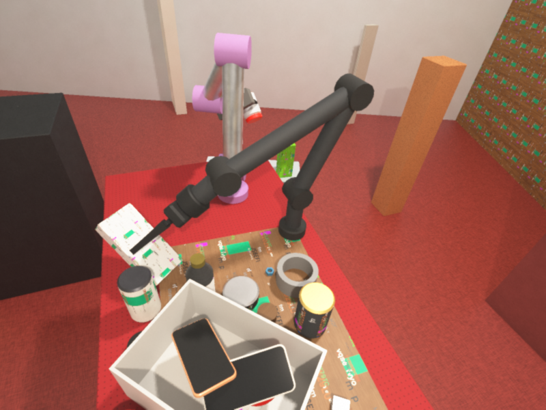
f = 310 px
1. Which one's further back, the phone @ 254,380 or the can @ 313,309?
can
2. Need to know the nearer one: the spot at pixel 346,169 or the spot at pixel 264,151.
spot at pixel 264,151
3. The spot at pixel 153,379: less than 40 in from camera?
Yep
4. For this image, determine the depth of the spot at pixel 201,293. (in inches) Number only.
24.9
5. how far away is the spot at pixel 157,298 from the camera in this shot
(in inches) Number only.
26.8
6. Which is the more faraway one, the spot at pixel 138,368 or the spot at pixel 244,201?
spot at pixel 244,201
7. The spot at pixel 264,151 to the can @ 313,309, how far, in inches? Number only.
13.3
